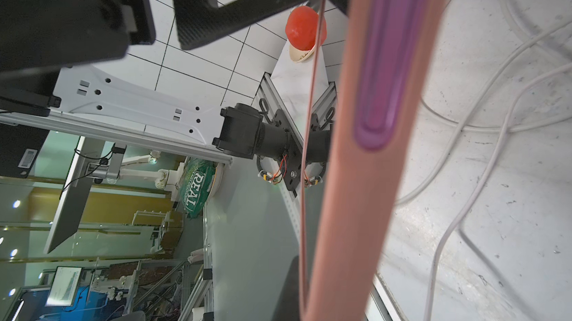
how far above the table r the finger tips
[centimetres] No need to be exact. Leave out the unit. 17
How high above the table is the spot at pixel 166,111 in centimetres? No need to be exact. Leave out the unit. 23
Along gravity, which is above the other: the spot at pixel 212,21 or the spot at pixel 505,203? spot at pixel 212,21
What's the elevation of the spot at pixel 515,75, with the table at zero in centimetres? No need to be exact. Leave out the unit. 0
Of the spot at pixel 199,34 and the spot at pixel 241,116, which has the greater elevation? spot at pixel 199,34
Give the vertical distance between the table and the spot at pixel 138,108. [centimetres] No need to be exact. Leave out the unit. 26
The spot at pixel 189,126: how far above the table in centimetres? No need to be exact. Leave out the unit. 19
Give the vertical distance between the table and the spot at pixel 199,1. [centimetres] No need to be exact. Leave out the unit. 23
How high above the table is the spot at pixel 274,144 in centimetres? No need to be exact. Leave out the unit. 4
